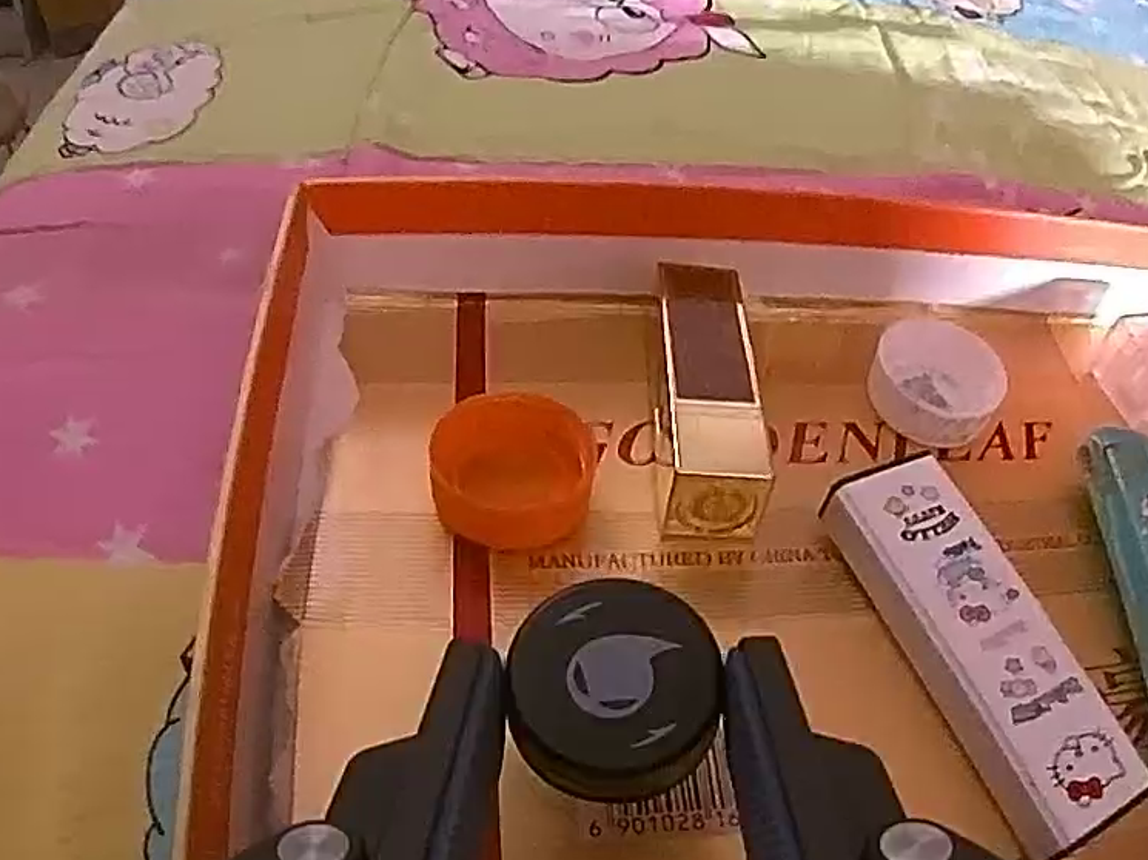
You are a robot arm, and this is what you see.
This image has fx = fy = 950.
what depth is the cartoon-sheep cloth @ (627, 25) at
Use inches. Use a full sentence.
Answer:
The cartoon-sheep cloth @ (627, 25) sits 12.5 inches from the camera.
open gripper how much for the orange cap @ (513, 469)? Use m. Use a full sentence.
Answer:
The physical width of the orange cap @ (513, 469) comes out to 0.030 meters.
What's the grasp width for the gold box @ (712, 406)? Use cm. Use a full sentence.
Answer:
Width-wise, the gold box @ (712, 406) comes in at 1.9 centimeters.
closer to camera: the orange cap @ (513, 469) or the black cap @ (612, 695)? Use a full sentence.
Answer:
Between the orange cap @ (513, 469) and the black cap @ (612, 695), the lens is nearest to the black cap.
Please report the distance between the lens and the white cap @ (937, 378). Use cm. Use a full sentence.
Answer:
The z-distance from the camera to the white cap @ (937, 378) is 19.7 centimeters.
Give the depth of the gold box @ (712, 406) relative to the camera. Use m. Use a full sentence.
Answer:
The distance between the lens and the gold box @ (712, 406) is 0.173 meters.
